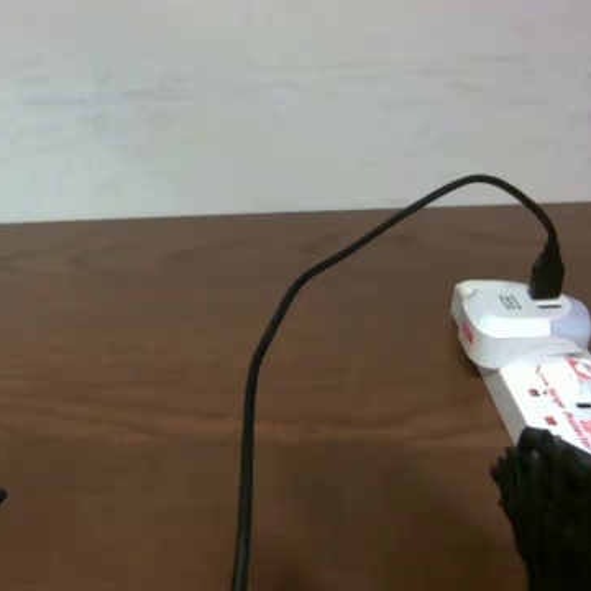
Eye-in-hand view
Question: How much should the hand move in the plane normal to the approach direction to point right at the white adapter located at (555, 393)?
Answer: 181 mm right, 102 mm down

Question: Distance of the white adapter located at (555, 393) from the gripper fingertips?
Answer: 272 mm

